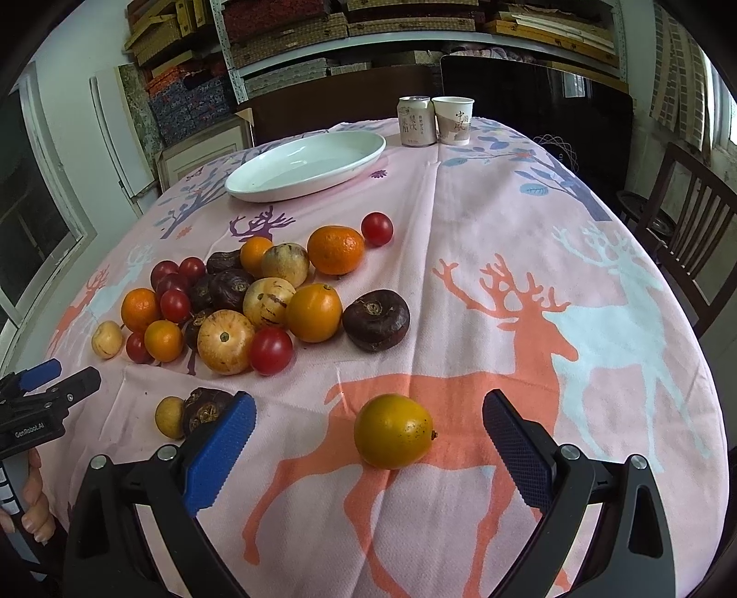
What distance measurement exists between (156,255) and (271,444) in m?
0.36

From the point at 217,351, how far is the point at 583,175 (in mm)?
1497

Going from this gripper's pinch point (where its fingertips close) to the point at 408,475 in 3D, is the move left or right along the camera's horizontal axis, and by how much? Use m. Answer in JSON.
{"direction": "right", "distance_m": 0.018}

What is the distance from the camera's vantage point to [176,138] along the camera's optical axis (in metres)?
1.11

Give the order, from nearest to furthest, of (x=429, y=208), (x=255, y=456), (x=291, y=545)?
(x=291, y=545) → (x=255, y=456) → (x=429, y=208)

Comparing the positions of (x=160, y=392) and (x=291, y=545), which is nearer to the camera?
(x=291, y=545)

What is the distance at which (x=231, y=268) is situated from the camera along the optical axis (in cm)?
23.9

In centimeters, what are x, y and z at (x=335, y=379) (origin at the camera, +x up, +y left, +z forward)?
(-4.0, 2.2, 16.9)

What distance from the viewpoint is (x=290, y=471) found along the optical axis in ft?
0.44

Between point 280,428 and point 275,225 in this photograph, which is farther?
point 275,225

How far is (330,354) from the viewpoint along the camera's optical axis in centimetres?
18.1

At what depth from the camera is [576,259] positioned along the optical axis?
0.656ft

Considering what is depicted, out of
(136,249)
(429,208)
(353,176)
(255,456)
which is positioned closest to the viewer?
(255,456)

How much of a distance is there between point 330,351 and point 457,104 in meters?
0.42

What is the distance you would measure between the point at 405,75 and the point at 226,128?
844mm

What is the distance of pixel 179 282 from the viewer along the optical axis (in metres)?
0.23

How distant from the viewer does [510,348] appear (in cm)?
16.3

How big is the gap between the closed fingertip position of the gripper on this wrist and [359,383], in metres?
0.04

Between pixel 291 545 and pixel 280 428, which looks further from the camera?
pixel 280 428

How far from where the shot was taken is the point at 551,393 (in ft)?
0.45

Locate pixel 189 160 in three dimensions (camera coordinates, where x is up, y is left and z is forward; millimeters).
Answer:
(791, 936, 1089)

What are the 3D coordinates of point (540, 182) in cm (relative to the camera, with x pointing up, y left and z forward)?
(16.1, -20.8, 27.6)

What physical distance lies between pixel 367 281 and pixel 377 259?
0.03 metres

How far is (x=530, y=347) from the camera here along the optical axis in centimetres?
16.1

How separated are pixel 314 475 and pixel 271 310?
107 millimetres

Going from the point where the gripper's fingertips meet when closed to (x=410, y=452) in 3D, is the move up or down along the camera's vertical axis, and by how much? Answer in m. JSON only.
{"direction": "down", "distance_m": 0.025}

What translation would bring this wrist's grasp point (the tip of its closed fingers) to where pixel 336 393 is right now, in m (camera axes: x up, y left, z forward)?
(-0.011, 0.021, 0.034)
